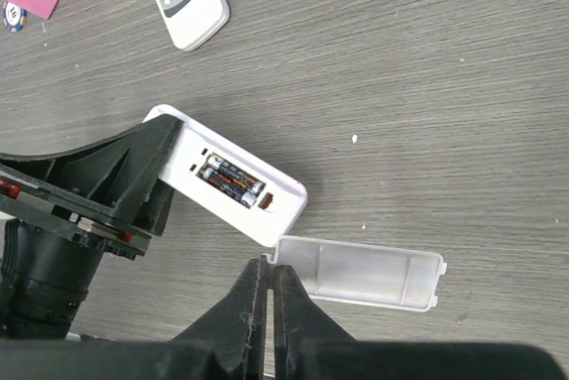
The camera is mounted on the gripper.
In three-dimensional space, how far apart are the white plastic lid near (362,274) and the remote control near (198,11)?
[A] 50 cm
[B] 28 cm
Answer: [B]
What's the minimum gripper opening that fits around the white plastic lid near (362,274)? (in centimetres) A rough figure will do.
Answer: 2 cm
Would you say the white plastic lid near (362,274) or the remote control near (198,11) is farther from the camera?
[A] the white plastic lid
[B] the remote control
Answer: [B]
